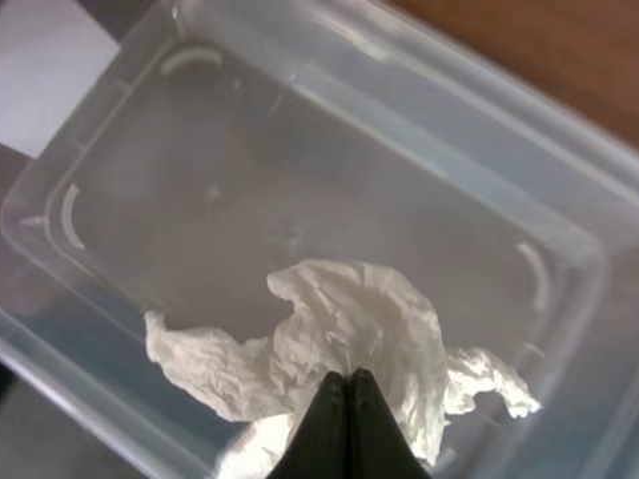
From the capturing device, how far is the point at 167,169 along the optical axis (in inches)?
10.92

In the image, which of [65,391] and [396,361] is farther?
[65,391]

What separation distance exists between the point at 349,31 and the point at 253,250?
5.60 inches

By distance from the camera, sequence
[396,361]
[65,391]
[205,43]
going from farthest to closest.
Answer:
[205,43] → [65,391] → [396,361]

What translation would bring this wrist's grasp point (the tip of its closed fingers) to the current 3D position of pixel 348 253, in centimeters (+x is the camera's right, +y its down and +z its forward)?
(1.1, -2.6, 16.1)

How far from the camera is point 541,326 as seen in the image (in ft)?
0.78

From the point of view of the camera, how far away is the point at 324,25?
0.26 m

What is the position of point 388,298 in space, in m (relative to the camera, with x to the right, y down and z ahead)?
(0.019, 0.016, 0.116)

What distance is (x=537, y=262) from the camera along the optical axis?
241 millimetres

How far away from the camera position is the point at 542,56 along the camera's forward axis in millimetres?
265

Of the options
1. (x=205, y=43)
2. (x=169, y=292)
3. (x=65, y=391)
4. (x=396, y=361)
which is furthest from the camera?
(x=205, y=43)

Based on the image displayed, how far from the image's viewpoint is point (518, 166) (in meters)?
0.22

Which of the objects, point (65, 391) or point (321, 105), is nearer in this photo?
point (65, 391)

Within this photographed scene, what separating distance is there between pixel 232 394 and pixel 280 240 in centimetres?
14.3

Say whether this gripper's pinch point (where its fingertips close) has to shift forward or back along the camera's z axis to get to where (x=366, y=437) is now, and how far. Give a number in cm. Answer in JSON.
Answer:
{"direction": "back", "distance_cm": 3.1}

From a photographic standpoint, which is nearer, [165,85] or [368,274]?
[368,274]

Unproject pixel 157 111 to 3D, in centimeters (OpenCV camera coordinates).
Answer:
(-10.3, -8.2, 28.4)

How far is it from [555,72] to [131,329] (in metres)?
0.30

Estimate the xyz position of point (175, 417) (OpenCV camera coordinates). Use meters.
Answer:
(-0.080, 0.100, 0.248)

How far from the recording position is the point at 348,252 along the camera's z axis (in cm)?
25.6

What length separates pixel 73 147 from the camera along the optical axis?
0.28m

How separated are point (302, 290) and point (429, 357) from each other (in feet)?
0.12

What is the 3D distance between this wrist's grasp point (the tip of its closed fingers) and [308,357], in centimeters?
2.1

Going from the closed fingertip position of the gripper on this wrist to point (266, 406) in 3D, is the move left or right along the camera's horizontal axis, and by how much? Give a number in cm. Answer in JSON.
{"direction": "left", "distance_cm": 2.1}

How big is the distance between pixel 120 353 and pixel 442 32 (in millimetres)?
281

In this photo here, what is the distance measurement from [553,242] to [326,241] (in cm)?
13.2

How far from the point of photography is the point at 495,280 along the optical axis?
244 millimetres
